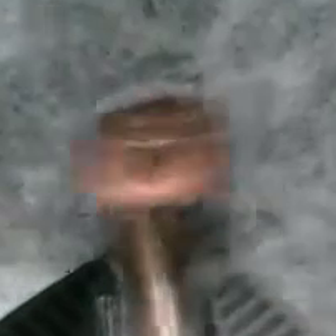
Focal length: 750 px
**Compare the depth of point column 17, row 260 and point column 280, row 16. Which is farther? Tell me briefly.**
That's point column 17, row 260.

**Depth of the copper bolt at column 150, row 158 from the viewer? Tell me briefly.**
Its depth is about 109 millimeters.

**Estimate the camera's range to point column 329, row 256. Tell me briefly.**
Around 120 millimeters.

**Range to point column 147, row 2? Tell me briefly.**
That's 100 millimeters.

**What distance separates point column 23, row 105 from the camera? Tell me briefly.**
Depth: 108 millimeters.

**distance camera point column 243, row 217
Tell me briefly.**
Maybe 117 millimeters.

